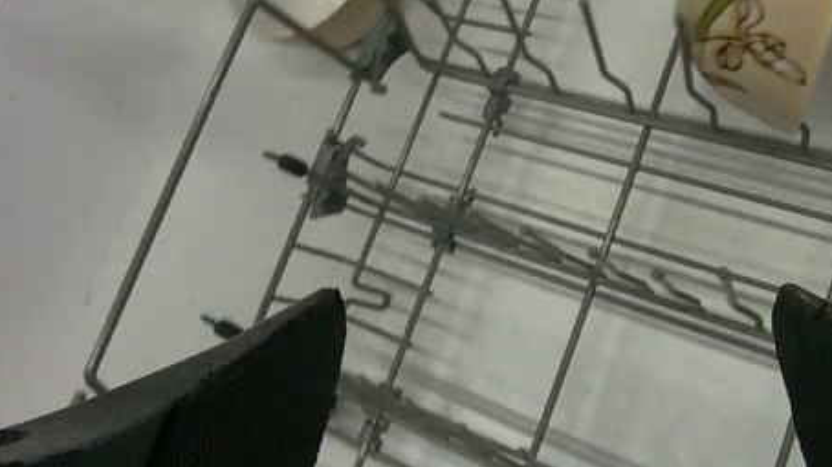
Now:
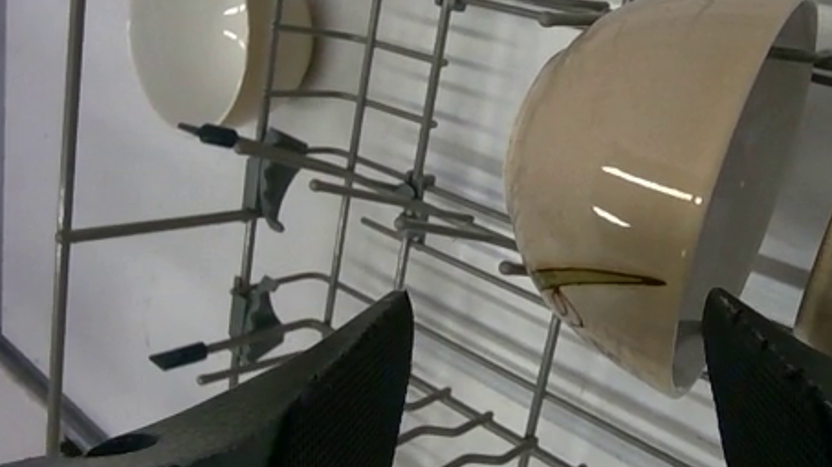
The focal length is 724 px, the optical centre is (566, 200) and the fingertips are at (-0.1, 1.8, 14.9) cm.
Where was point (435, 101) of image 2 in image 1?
[533, 15]
